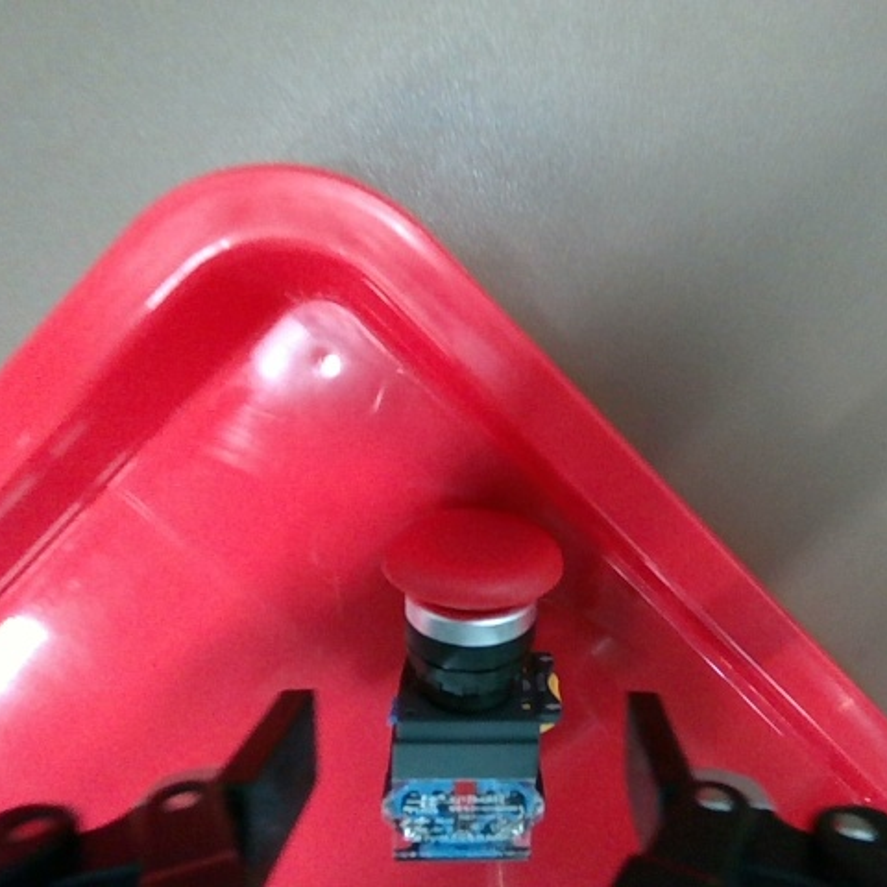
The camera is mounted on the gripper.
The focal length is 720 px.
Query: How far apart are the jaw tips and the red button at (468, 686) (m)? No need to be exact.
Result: 0.02 meters
